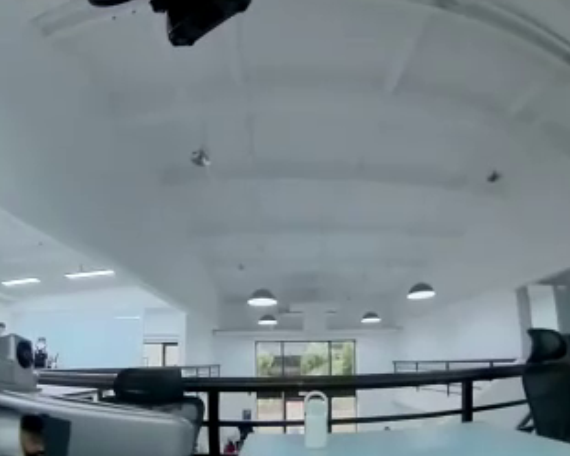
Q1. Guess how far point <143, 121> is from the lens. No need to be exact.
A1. 287 centimeters.

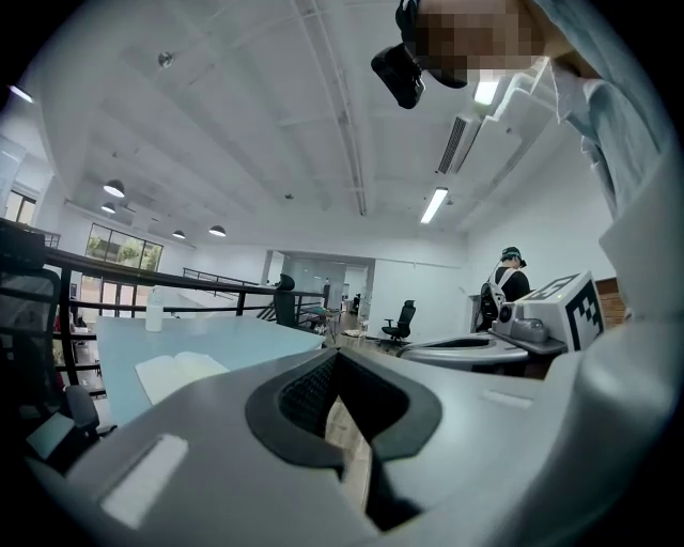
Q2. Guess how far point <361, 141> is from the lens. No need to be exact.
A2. 212 centimeters.

